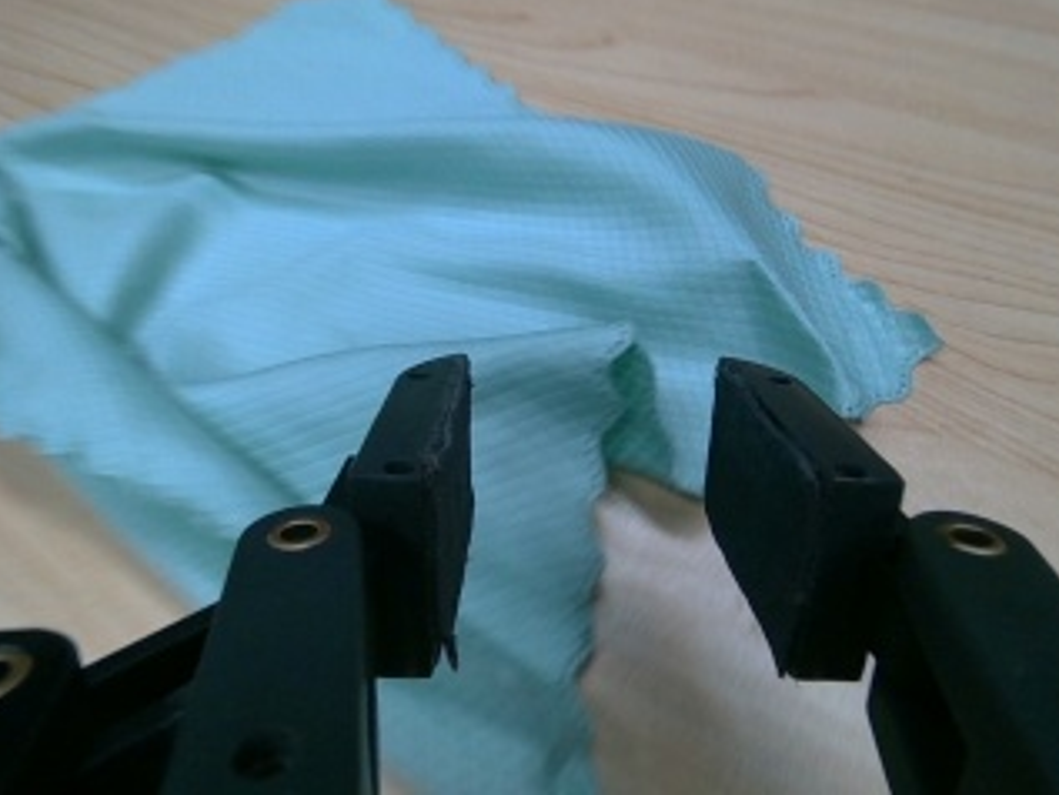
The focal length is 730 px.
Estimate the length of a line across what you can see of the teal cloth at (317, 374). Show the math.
Actual size ≈ 13.1 cm
Opposite edges: (153, 566), (540, 115)
Size in the image = √((540 − 153)² + (566 − 115)²) = 594 px
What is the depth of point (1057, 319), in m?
0.16
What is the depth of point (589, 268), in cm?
16.5
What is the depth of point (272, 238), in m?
0.19
